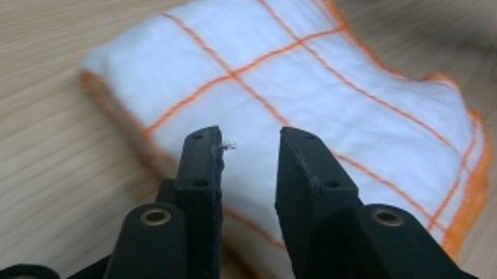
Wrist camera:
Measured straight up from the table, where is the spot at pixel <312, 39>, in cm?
2.0

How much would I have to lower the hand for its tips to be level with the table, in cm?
2.8

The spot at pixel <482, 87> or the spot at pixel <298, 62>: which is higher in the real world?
spot at pixel <298, 62>

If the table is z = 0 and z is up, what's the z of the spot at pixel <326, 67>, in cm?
1.9

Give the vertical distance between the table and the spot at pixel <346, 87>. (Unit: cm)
1.9

